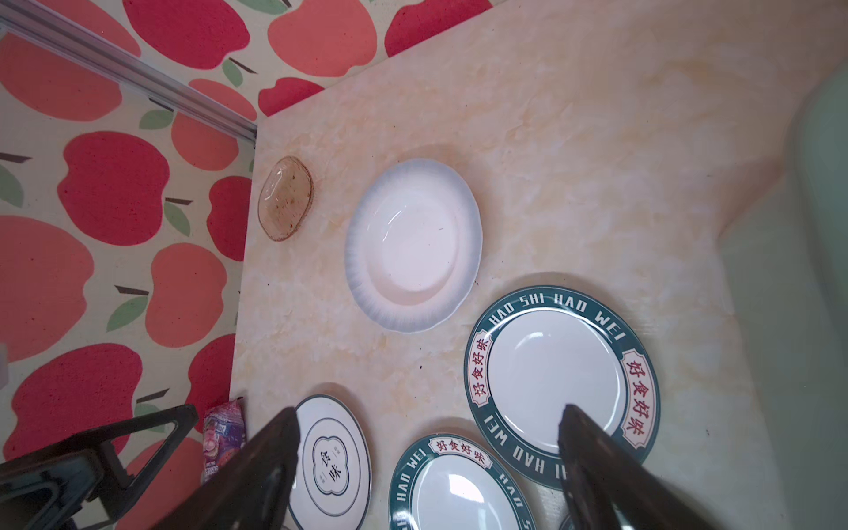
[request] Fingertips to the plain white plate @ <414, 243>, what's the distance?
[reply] roughly 13 inches
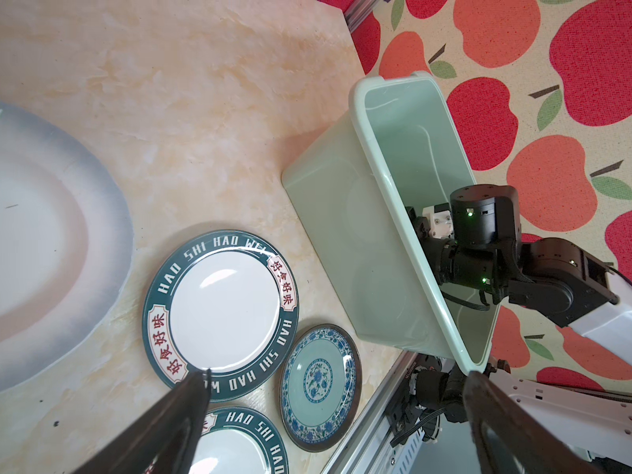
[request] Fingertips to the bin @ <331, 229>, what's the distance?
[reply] roughly 12 inches
